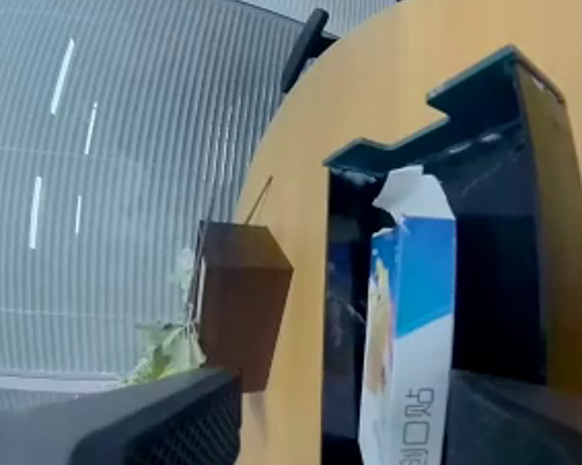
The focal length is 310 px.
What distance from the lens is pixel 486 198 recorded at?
12.6 cm

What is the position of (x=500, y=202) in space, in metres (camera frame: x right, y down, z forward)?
(0.093, -0.013, 0.119)

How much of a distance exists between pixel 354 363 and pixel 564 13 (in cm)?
21.6

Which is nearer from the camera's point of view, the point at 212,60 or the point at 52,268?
the point at 52,268

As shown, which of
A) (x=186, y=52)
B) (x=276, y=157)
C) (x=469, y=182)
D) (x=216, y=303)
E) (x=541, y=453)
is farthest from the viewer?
(x=186, y=52)

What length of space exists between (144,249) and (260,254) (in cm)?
48.5

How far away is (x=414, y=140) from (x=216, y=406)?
14.1 cm

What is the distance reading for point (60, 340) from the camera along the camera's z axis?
648 mm

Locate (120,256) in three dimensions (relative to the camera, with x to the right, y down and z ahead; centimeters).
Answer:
(-40.6, 5.8, 70.5)

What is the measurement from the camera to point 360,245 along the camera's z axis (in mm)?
188

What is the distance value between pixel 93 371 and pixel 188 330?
1.760 ft

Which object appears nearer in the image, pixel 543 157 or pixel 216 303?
pixel 543 157

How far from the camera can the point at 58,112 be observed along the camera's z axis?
0.635 meters

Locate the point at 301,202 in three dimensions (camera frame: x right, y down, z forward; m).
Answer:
(0.011, -0.033, 0.339)

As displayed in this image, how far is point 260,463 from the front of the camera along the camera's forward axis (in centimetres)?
42.6

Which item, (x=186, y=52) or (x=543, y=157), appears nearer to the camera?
(x=543, y=157)

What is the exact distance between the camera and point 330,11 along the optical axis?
0.898 meters

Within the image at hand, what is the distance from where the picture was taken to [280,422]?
0.353m

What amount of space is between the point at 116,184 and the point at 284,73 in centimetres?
51.5

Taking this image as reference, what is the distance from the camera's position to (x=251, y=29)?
31.60 inches

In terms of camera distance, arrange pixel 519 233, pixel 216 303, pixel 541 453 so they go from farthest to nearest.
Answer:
pixel 216 303, pixel 519 233, pixel 541 453

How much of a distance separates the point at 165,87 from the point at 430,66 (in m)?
0.740

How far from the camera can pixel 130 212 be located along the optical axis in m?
0.712
